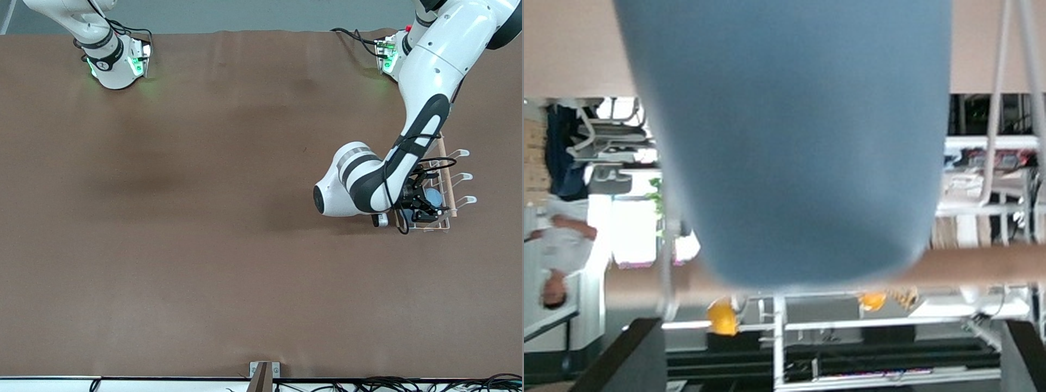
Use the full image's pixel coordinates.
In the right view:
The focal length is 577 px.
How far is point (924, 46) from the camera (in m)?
0.13
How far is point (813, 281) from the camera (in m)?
0.13
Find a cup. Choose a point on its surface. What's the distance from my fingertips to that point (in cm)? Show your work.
Where the fingertips would meet: pixel (833, 354), depth ≈ 16.4 cm
Cup: pixel (778, 27), depth ≈ 11.5 cm
Ahead = object depth - fingertip depth = 11.5 - 16.4 = -4.9 cm
Right of the fingertips ≈ -0.8 cm
Down from the fingertips ≈ -8.4 cm
Straight-line distance = √(ahead² + right² + down²) = √((-4.9)² + (-0.8)² + (-8.4)²) = 9.8 cm
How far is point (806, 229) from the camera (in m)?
0.13
